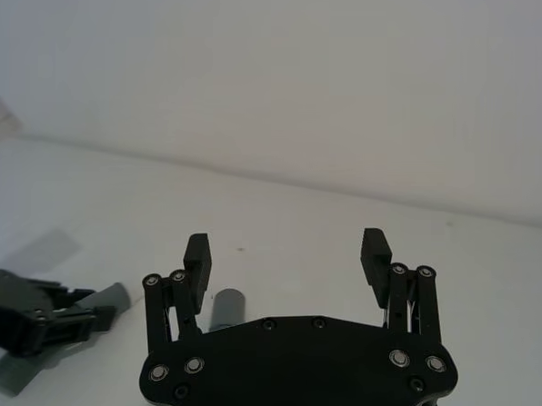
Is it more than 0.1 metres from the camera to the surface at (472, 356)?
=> yes
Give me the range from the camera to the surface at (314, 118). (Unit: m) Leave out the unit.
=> 0.447
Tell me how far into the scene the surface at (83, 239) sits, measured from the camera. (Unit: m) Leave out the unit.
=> 0.384
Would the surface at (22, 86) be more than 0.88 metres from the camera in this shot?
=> no
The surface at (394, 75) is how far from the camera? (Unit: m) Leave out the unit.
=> 0.399
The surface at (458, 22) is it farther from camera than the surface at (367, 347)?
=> yes
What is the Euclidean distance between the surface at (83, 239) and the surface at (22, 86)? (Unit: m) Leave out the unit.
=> 0.277
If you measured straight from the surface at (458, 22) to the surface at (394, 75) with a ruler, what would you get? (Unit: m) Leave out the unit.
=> 0.079
